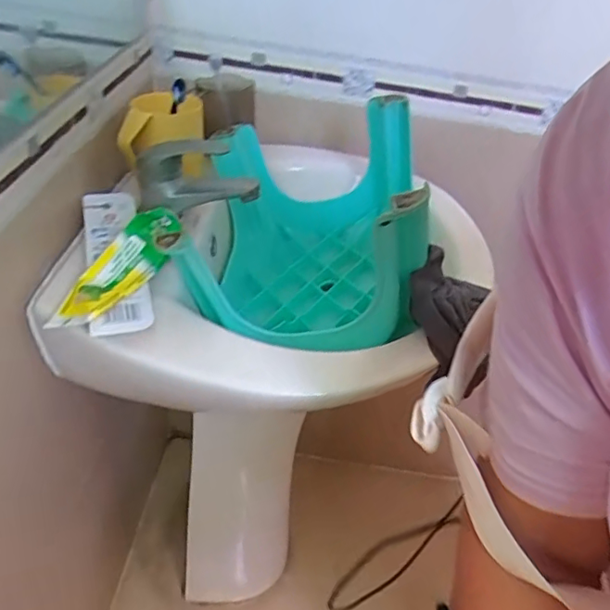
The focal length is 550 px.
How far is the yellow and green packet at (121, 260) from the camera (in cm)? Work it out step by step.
Edge pixels: (164, 207), (54, 327)
Actual span: about 15.9 cm
Apparent span = sqrt((164 - 54)^2 + (327 - 207)^2) = 163 px
Distance = focal length * actual span / apparent span = 550 * 15.9 / 163 = 53.7 cm
